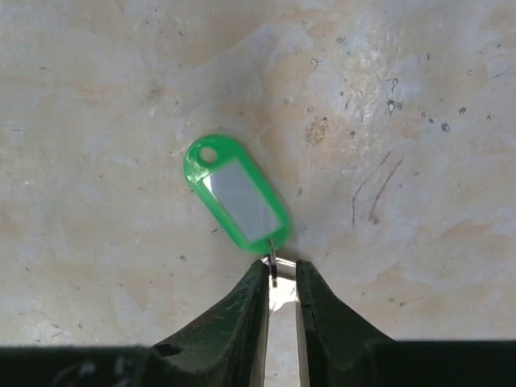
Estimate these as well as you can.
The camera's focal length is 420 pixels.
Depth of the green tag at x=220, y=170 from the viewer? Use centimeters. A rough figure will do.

The green tag at x=220, y=170 sits about 14 cm away.

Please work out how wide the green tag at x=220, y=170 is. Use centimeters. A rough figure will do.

The green tag at x=220, y=170: about 2 cm.

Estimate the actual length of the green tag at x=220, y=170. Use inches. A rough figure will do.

Roughly 2 in.

